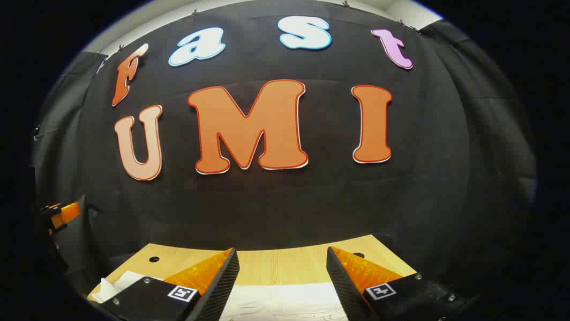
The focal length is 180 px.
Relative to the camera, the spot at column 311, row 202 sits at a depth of 619 mm.
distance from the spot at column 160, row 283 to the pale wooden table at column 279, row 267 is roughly 563 mm
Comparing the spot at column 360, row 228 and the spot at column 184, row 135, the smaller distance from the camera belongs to the spot at column 184, row 135.
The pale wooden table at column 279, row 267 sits 494 mm from the camera.
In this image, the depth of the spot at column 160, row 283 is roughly 52 mm.
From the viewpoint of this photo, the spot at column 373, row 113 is 585 mm away.
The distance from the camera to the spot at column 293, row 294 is 333 mm.
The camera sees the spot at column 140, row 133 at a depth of 501 mm.
